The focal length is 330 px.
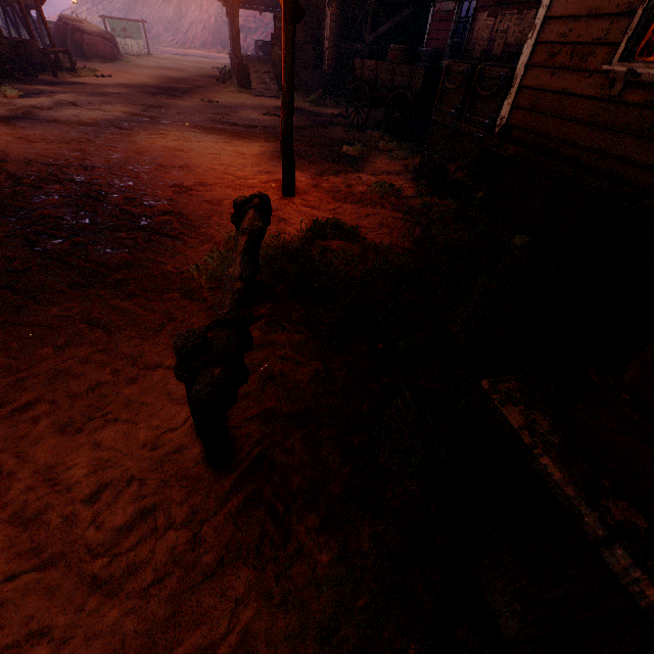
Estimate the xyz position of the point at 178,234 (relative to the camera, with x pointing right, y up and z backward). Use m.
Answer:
(-1.75, 1.09, -3.86)

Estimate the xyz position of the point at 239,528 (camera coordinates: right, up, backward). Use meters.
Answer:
(-0.42, -0.97, -1.58)

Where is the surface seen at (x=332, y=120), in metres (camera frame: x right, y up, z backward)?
(0.19, 6.92, -10.94)

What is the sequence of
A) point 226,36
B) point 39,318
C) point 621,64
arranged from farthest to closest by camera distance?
point 226,36 > point 621,64 > point 39,318

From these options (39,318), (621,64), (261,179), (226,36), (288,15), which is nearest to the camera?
(39,318)

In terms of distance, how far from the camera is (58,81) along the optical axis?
1259cm

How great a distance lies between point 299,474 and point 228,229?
9.45 feet

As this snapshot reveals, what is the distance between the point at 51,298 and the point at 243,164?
4.57 m

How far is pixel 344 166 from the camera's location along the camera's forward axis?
6.75m

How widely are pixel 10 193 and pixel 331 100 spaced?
13.5 metres

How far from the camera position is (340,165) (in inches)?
267

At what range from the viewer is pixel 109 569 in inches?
56.1

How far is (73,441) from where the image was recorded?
72.9 inches

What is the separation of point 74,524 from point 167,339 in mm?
1296

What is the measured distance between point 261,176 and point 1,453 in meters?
5.20

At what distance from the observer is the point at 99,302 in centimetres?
280

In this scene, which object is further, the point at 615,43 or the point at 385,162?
the point at 385,162

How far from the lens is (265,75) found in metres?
14.3

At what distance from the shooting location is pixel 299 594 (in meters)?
1.41

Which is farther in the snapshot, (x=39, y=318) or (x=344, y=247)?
(x=344, y=247)

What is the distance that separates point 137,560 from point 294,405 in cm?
108

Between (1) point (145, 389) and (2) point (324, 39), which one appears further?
(2) point (324, 39)

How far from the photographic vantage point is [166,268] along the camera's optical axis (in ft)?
10.8
